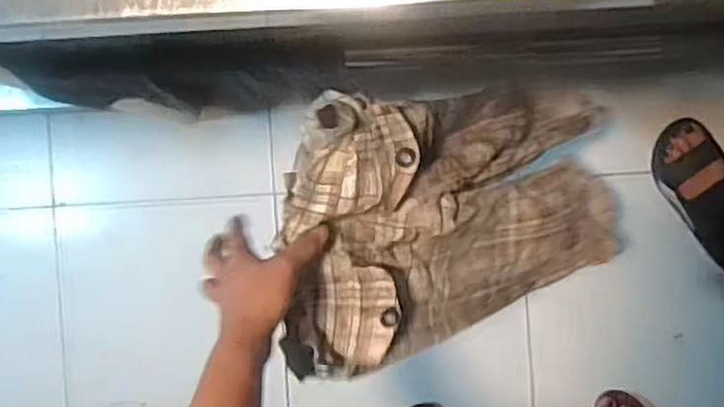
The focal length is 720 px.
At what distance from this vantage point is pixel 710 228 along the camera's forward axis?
1.031m

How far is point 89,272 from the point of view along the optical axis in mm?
1298

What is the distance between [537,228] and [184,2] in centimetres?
55.6

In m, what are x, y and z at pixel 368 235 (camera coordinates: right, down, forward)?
(0.006, 0.030, 0.662)

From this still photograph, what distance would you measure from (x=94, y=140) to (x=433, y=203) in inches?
32.34

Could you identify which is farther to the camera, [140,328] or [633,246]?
[140,328]

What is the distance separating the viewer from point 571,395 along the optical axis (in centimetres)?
114.0

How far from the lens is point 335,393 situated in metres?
1.217

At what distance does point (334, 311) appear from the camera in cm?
66.1

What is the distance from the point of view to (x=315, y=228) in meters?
0.606

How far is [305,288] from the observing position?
25.39 inches

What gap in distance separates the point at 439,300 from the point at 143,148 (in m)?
0.770

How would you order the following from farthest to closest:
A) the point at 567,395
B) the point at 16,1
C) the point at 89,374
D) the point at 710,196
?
the point at 89,374 → the point at 567,395 → the point at 710,196 → the point at 16,1

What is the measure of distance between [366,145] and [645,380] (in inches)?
28.66

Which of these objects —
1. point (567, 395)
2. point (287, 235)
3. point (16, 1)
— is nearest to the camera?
point (16, 1)

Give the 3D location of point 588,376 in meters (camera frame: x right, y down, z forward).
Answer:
(0.357, 0.273, 1.134)

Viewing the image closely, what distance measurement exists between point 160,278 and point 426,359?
1.750 feet

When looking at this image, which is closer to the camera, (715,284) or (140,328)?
(715,284)

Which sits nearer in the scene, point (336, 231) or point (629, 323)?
point (336, 231)

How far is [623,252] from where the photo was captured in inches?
44.04

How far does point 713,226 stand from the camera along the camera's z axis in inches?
40.44

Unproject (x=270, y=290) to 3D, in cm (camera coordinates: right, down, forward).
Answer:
(-6.9, 6.6, 54.3)

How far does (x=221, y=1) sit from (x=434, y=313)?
1.600ft
